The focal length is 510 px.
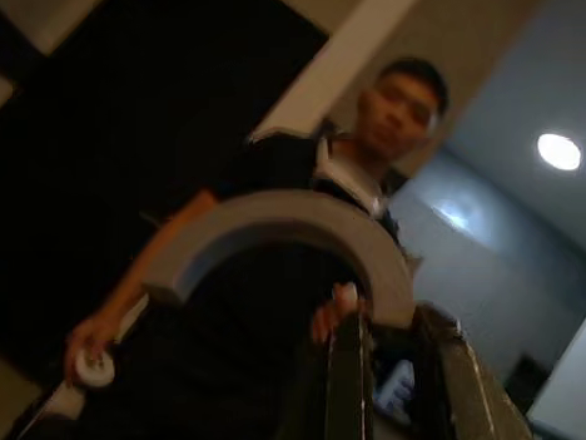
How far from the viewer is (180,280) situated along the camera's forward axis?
0.115 metres

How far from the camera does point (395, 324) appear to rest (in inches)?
4.08

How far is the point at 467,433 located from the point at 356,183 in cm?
110.5

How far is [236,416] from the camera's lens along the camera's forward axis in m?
0.945

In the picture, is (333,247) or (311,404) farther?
(333,247)

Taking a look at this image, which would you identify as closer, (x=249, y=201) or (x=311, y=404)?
(x=311, y=404)

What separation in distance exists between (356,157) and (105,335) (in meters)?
0.659

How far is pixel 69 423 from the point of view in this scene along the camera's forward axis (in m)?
0.934

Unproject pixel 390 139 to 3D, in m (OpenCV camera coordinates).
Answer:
(0.223, -0.184, 1.164)

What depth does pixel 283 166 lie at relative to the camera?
1.171 meters

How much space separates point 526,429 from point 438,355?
18 mm

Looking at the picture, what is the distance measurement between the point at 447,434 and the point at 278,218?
0.063 metres

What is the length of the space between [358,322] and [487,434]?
0.035 metres

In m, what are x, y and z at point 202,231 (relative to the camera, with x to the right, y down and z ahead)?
(-0.021, 0.003, 0.120)

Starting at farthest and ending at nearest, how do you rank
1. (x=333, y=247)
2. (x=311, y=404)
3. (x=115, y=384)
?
(x=115, y=384) → (x=333, y=247) → (x=311, y=404)

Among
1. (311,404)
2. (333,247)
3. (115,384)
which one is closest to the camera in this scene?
(311,404)

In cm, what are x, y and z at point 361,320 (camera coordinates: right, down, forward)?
(1.4, 2.0, 10.1)

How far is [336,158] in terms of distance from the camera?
1187 millimetres

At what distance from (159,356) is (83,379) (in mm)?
133

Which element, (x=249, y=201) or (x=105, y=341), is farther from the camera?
(x=105, y=341)

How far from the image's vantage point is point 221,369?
963 mm

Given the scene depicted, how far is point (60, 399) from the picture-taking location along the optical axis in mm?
962

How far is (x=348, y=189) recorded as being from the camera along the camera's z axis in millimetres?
1145
